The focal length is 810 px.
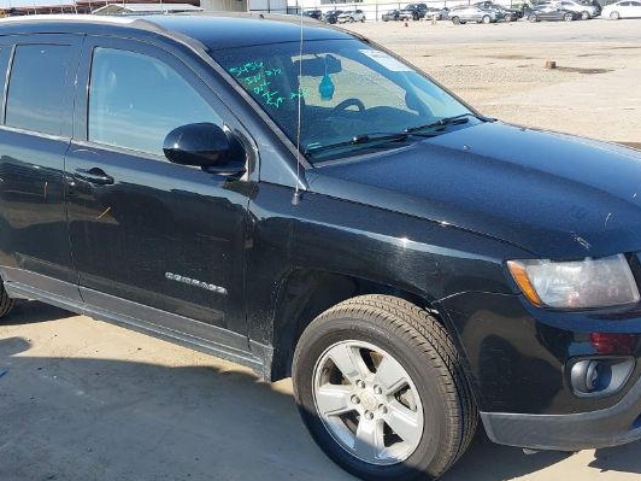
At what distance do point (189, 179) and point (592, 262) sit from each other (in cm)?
182

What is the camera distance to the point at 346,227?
3305 millimetres

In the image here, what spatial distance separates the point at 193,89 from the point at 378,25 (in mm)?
63670

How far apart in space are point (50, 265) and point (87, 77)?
1.09 meters

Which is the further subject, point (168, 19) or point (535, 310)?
point (168, 19)

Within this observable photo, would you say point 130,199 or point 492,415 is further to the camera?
point 130,199

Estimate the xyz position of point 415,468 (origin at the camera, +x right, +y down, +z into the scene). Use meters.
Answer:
(0.38, 0.92, 3.35)

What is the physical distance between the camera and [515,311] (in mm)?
3004

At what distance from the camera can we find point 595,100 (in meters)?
14.5

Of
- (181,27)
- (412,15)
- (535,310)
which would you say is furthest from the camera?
(412,15)

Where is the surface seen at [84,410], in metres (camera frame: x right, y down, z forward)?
(-1.22, 0.88, 4.21)

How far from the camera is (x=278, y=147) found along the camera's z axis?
3.58 m

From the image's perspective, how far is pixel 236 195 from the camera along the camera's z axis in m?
3.64

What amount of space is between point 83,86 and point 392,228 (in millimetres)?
2048

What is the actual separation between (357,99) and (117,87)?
1249 millimetres

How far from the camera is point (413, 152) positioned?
3.78 metres

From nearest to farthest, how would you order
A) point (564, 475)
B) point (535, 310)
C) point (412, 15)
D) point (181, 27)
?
1. point (535, 310)
2. point (564, 475)
3. point (181, 27)
4. point (412, 15)

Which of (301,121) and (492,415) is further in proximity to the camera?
(301,121)

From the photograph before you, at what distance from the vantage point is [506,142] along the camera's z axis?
408cm

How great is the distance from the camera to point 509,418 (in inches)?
123

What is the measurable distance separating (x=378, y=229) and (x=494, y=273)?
0.49 metres

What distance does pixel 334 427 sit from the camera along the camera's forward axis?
11.8 ft

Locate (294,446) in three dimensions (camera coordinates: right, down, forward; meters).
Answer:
(-0.12, 0.96, 3.82)
